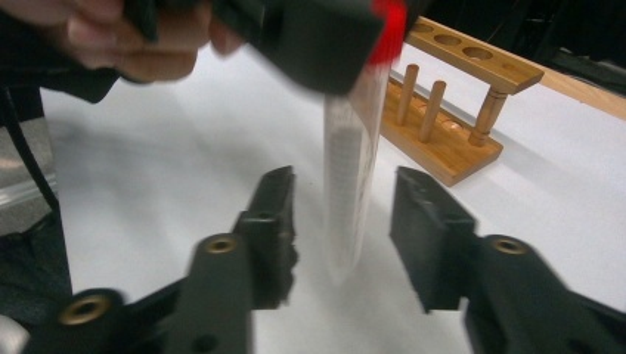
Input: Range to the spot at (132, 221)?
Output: 24.0 centimeters
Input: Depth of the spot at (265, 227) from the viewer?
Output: 7.6 centimeters
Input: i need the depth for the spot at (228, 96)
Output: 36.1 centimeters
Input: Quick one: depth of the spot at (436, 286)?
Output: 8.0 centimeters
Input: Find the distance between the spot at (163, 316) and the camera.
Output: 6.8 centimeters
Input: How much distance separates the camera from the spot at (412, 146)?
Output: 28.3 centimeters
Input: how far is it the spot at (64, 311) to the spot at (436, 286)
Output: 7.9 centimeters
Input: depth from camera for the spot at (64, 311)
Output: 5.8 centimeters
